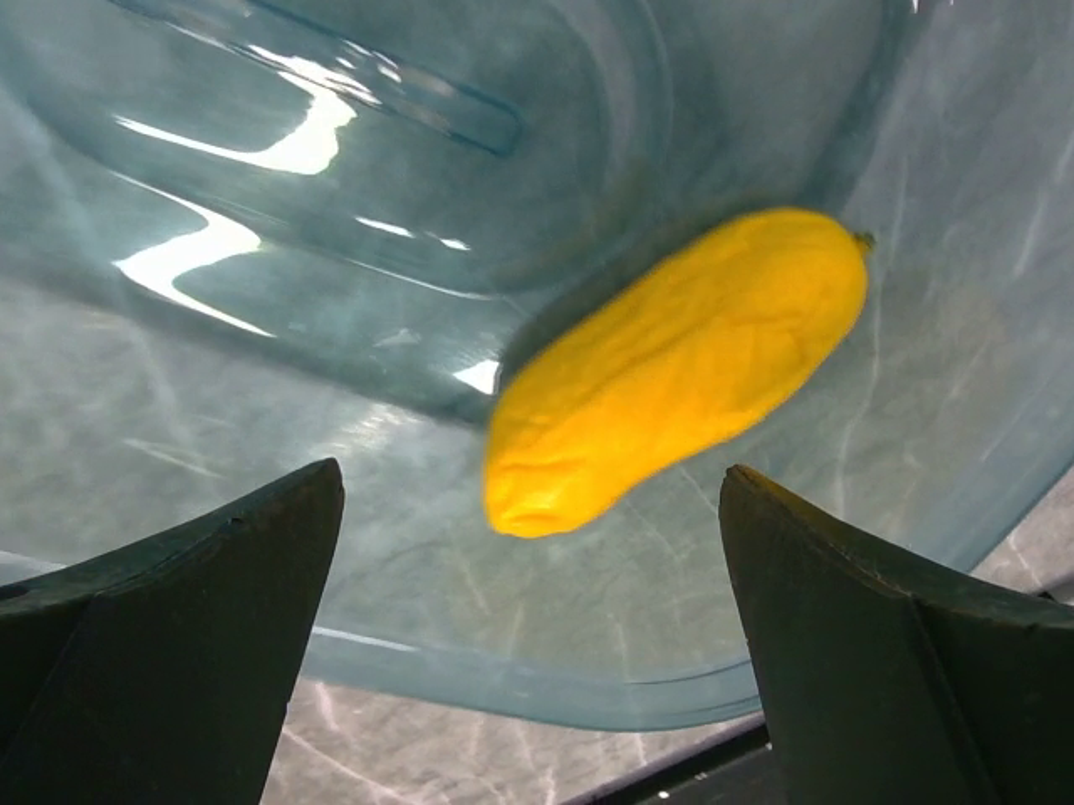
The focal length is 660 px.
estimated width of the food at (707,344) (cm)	4.8
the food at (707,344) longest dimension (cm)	11.9
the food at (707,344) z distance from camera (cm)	16.3
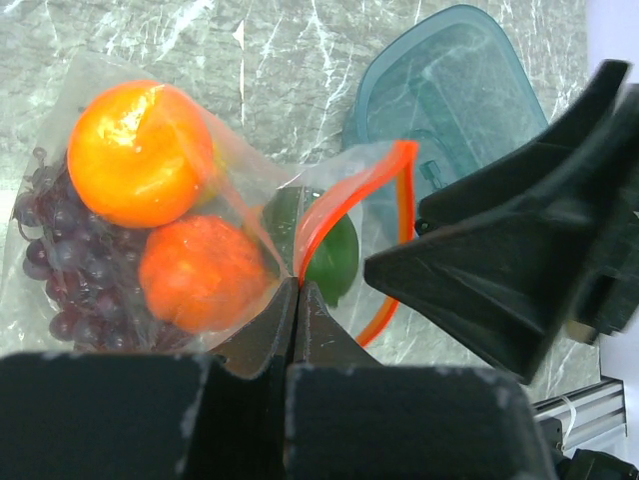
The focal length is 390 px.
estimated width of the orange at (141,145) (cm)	8.3
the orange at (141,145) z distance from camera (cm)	22.1
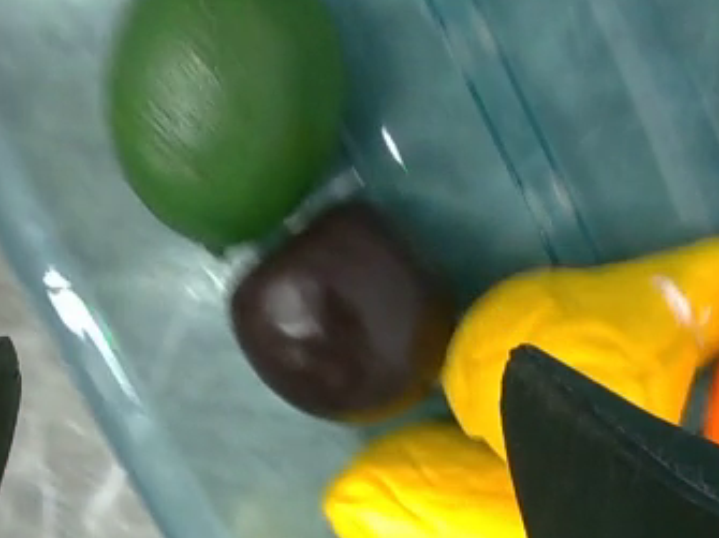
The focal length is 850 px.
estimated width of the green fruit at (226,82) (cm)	7.2
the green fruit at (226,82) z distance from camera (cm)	21.7
